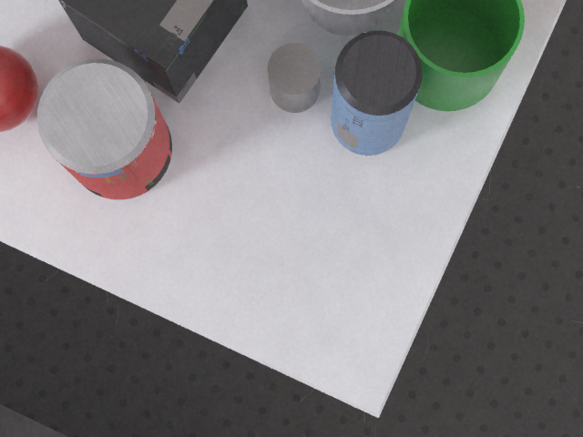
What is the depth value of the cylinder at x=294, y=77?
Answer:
83.2cm.
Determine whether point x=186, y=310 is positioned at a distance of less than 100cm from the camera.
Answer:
Yes.
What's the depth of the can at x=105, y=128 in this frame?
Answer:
77.0cm.
